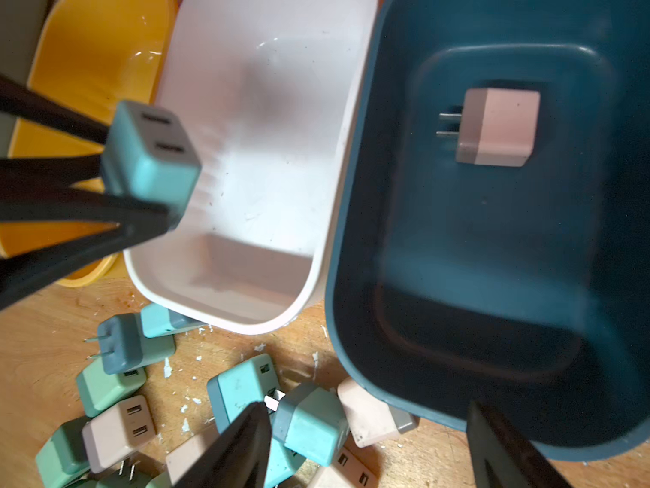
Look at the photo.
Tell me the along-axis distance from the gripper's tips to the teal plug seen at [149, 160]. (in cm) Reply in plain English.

6.2 centimetres.

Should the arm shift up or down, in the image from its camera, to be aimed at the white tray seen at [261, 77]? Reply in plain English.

Go up.

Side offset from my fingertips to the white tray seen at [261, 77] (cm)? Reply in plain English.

10.4 centimetres to the left, roughly.

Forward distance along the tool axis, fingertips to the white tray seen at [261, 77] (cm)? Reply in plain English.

It's 25.2 centimetres.

